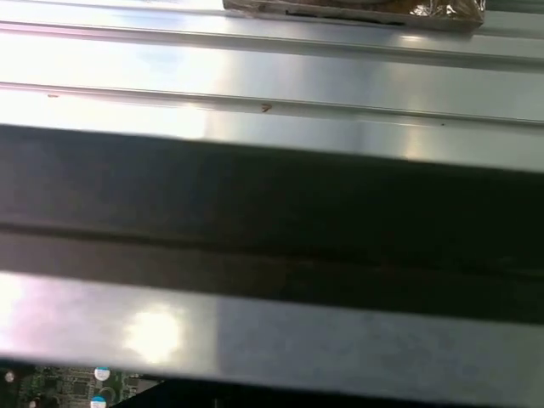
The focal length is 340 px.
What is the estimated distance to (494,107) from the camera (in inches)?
8.10

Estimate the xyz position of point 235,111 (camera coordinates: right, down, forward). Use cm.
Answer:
(-2.1, -6.0, 20.8)

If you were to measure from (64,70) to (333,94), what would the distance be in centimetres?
16.5

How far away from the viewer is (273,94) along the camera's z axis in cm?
20.6

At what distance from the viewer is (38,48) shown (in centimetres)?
20.5

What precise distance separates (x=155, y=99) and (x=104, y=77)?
3.3cm

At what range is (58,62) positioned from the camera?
204 millimetres

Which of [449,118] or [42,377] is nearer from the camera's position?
[42,377]

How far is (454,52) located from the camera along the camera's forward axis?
21.1 centimetres

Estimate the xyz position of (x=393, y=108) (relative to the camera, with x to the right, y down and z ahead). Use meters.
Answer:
(0.076, -0.062, 0.206)

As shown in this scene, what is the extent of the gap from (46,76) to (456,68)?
25.4cm

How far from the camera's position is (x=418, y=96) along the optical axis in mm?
207

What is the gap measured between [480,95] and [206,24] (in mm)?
177

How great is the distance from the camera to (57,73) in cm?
20.3

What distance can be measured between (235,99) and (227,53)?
30 mm

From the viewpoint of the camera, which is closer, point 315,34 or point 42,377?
point 42,377

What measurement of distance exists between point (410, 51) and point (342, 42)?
43mm

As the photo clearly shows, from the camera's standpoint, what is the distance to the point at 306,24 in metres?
0.212

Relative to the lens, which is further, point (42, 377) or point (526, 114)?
point (526, 114)

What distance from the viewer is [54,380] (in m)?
0.173

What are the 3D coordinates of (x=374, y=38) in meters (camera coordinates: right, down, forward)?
(0.066, -0.108, 0.212)
